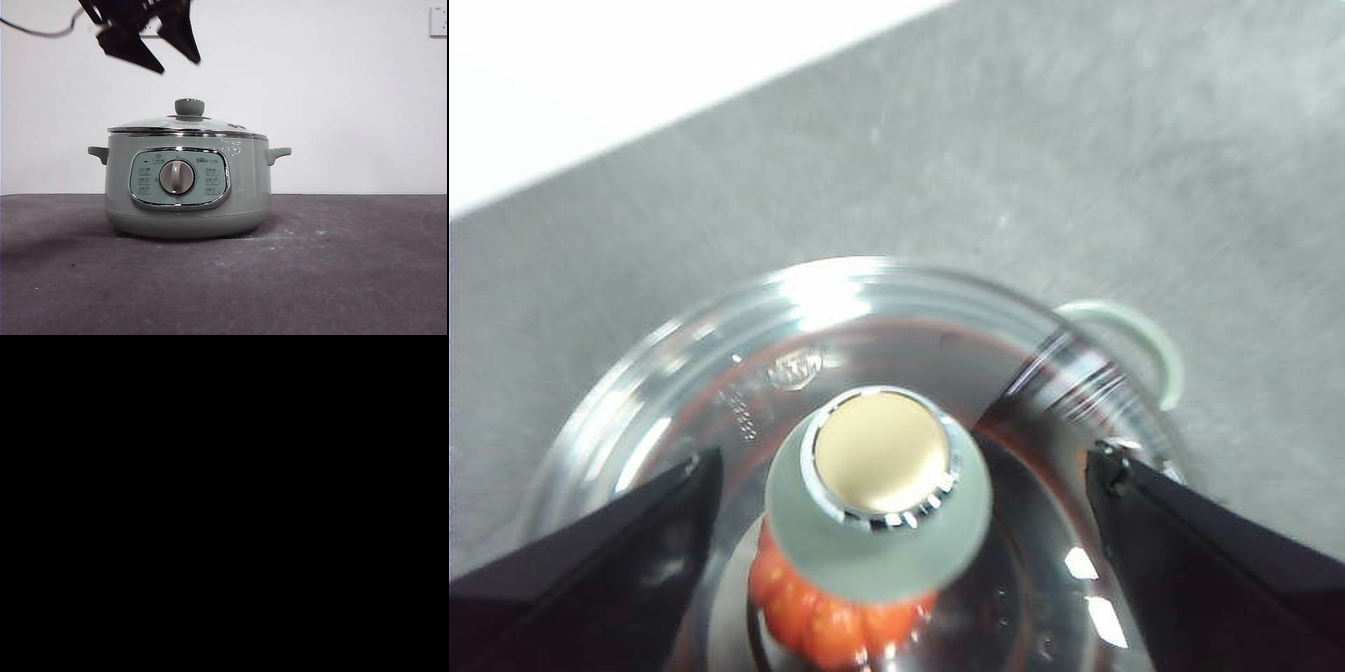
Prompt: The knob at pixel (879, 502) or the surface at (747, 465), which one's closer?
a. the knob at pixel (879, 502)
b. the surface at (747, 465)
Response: a

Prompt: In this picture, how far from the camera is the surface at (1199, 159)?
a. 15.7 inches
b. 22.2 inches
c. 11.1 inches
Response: b

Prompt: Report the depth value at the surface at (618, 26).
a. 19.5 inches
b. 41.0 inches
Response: a

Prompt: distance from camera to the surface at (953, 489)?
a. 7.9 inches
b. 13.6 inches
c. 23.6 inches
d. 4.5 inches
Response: a

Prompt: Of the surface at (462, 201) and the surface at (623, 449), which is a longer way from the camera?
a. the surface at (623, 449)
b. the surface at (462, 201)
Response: b

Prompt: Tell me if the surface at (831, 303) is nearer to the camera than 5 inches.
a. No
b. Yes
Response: a

